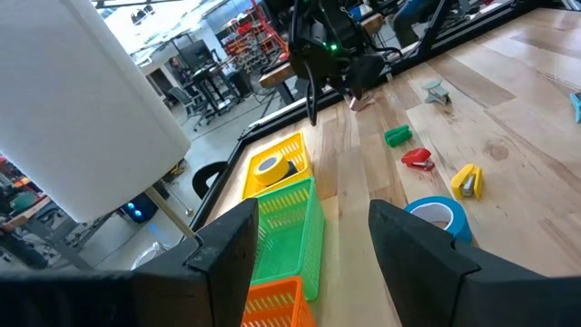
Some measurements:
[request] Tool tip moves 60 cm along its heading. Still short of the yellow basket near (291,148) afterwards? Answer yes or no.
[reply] no
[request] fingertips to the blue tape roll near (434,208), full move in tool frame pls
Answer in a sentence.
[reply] It's 12.8 cm to the right, 8.2 cm down and 16.0 cm forward.
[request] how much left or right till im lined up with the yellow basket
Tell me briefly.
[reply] Estimate: 1.4 cm to the left.
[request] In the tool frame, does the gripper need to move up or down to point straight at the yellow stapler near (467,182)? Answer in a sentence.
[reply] For pointing at the yellow stapler near (467,182), the required vertical shift in the end effector's frame is down.
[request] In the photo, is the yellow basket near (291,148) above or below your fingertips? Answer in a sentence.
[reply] In the photo, the yellow basket near (291,148) is above the fingertips.
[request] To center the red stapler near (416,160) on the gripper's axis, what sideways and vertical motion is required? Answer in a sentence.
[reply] The in-plane displacement from the gripper axis to the red stapler near (416,160) amounts to 14.5 cm to the right and 6.4 cm down.
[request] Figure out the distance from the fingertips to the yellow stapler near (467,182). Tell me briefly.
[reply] About 25.8 cm straight-line.
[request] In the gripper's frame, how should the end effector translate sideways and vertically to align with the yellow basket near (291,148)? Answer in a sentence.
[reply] To center the yellow basket near (291,148) on the tool axis, the gripper moves 1.4 cm to the left and 10.1 cm down.
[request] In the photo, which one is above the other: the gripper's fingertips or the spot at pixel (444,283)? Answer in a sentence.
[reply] The gripper's fingertips appear above the spot at pixel (444,283) in the photo.
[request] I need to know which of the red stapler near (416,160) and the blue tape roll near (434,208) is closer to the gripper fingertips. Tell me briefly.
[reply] Nearer: the blue tape roll
